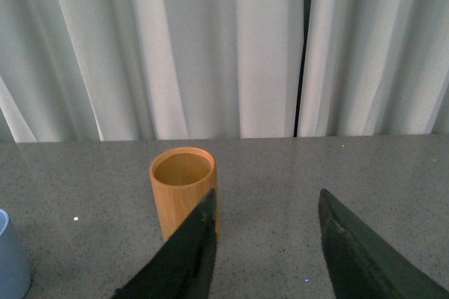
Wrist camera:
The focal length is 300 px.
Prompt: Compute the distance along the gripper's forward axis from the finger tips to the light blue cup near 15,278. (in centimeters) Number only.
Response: 12.9

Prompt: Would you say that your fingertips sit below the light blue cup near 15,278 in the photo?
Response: no

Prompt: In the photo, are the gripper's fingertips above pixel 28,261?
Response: yes

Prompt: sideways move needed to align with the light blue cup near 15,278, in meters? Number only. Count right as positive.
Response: -0.263

